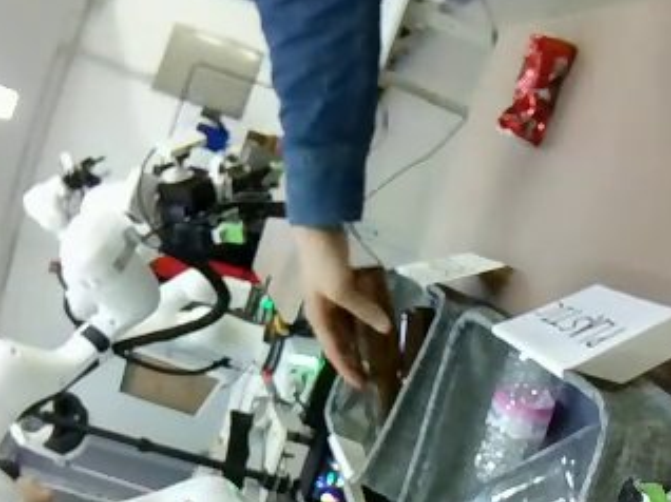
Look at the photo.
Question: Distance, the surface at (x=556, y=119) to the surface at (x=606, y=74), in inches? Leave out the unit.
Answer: 4

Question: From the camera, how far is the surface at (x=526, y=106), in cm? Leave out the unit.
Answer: 81

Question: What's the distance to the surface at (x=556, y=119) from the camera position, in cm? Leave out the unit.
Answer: 81

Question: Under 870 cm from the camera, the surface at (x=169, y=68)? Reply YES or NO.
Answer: YES

